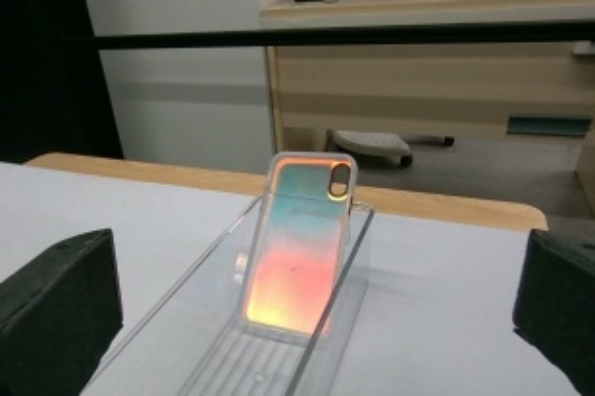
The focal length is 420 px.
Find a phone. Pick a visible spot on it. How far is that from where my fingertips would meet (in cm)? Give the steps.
Where the fingertips would meet: pixel (311, 241), depth ≈ 11.2 cm
Phone: pixel (295, 260), depth ≈ 32.1 cm
Forward = object depth - fingertip depth = 32.1 - 11.2 = 20.9 cm
Right of the fingertips ≈ 0.4 cm
Down from the fingertips ≈ 2.7 cm
Distance = √(forward² + right² + down²) = √(20.9² + 0.4² + 2.7²) = 21.1 cm
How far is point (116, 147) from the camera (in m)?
1.641
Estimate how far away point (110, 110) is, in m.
1.567
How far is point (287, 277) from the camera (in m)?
0.319
